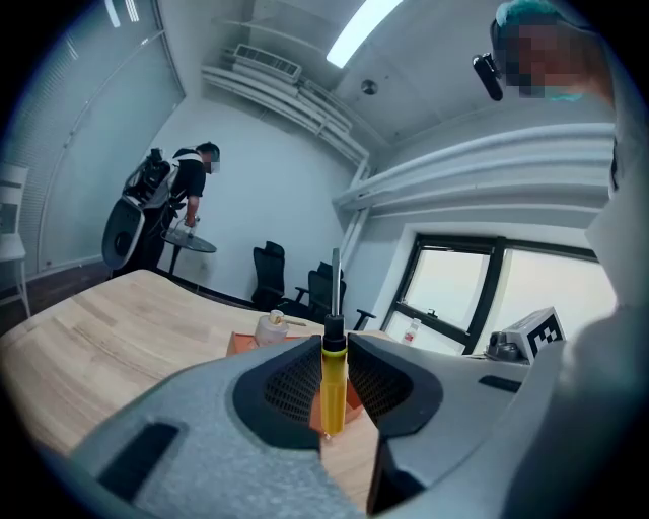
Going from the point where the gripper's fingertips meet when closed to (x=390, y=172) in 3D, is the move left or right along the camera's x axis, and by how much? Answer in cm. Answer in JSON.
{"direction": "right", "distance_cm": 57.2}

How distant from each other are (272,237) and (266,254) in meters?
0.412

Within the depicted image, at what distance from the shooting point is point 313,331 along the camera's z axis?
635 mm

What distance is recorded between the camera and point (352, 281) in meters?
2.017

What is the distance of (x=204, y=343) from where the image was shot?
294 mm

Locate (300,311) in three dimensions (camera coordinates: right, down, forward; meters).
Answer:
(-0.297, 0.557, 1.587)

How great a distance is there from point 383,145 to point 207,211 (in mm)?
2663

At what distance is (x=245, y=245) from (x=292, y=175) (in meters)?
1.184

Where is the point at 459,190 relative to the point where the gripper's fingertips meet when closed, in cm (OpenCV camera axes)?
(108.6, -63.8, 86.9)

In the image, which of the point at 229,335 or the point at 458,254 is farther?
the point at 458,254

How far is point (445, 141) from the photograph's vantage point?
4.132ft

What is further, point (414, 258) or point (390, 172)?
point (414, 258)

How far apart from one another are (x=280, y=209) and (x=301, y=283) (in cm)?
112.9

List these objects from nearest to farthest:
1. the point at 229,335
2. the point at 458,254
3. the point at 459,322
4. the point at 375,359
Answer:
the point at 375,359 < the point at 229,335 < the point at 459,322 < the point at 458,254

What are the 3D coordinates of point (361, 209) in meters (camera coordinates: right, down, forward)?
(0.473, -0.725, 2.101)

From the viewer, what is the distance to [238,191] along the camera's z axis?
1.742 meters

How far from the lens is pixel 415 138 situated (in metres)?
1.687

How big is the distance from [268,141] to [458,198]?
2.432m

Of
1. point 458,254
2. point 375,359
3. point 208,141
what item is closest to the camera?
point 375,359

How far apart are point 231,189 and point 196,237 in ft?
2.493

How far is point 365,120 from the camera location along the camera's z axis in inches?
72.32

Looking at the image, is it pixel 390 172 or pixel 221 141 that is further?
pixel 221 141

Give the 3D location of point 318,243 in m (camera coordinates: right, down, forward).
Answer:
(-0.143, -0.250, 2.335)

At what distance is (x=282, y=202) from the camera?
6.608 ft

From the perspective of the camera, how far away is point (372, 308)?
156.2 cm

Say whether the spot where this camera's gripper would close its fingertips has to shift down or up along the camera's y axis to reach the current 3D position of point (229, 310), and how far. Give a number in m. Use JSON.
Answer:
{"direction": "down", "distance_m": 0.135}

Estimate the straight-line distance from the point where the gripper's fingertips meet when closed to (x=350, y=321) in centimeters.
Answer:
179.9
